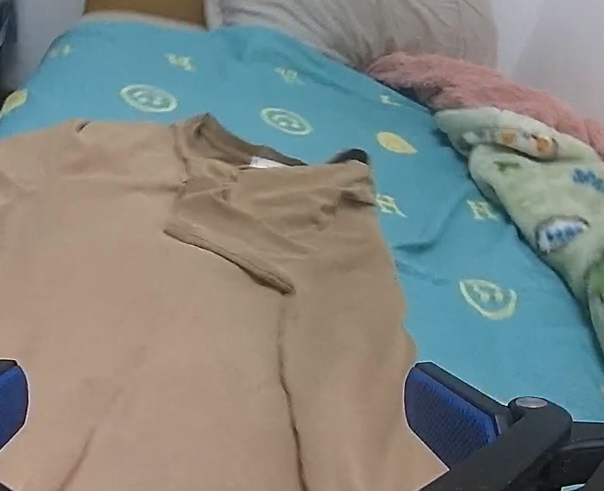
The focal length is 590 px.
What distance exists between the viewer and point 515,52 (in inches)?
58.68

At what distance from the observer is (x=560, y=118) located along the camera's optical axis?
0.955 metres

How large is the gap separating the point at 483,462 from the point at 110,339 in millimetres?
370

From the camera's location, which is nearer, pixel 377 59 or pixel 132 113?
pixel 132 113

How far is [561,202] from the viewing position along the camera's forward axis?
80.4cm

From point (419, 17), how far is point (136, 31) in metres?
0.595

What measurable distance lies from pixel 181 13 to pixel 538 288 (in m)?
0.855

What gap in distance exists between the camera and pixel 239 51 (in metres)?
0.997

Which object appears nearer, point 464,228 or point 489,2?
point 464,228

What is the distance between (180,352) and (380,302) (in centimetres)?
20.2

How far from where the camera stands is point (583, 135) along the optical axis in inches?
37.51

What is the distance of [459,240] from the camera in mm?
767

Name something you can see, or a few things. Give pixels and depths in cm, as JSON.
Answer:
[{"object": "tan shirt", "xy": [150, 308], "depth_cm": 44.3}, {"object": "teal sheet", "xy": [292, 87], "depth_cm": 97.8}]

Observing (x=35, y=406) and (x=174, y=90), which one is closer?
(x=35, y=406)

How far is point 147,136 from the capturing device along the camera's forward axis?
25.42 inches

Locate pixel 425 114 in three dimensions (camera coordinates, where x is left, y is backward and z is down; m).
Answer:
(-0.240, -1.095, -0.247)

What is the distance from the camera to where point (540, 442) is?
86mm

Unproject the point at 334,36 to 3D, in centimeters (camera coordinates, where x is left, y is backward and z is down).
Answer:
(-7.2, -112.4, -41.4)
